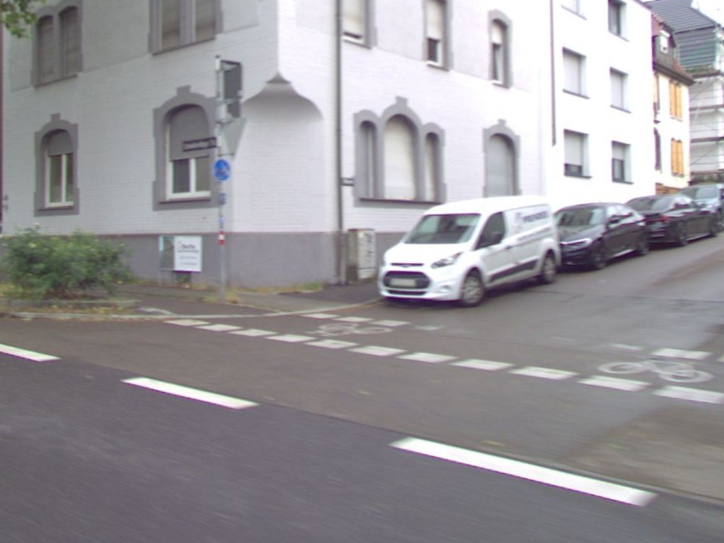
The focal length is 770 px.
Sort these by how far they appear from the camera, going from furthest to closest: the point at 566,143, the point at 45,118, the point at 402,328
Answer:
the point at 566,143
the point at 45,118
the point at 402,328

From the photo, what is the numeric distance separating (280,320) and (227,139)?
5.50 m

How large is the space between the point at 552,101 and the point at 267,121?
12.1 meters

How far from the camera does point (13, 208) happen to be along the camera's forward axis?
22.1m

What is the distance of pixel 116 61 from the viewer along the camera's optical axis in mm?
18676

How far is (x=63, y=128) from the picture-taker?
2022cm

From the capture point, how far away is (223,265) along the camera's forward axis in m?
13.9

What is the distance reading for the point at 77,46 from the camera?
19802 mm

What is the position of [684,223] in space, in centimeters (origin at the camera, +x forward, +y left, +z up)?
(2202, -895, 134)

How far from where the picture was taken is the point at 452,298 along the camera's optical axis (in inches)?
531

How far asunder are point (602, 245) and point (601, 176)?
1074 centimetres

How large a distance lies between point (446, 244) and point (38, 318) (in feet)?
22.8

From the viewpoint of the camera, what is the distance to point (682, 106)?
147 feet

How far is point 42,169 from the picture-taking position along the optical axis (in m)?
21.2

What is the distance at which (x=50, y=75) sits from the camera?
21.1 m

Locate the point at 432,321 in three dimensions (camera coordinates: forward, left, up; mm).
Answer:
(12729, -1134, -775)

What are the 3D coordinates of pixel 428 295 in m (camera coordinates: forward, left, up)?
(13.42, -1.12, -0.38)

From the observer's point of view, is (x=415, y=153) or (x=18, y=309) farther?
(x=415, y=153)

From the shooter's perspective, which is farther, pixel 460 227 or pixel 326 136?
pixel 326 136

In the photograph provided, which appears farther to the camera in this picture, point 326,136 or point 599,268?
point 599,268

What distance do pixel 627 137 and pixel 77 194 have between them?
20823 millimetres

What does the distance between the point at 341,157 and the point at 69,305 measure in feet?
23.2

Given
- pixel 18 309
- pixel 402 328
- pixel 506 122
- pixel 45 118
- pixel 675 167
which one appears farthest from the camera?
pixel 675 167
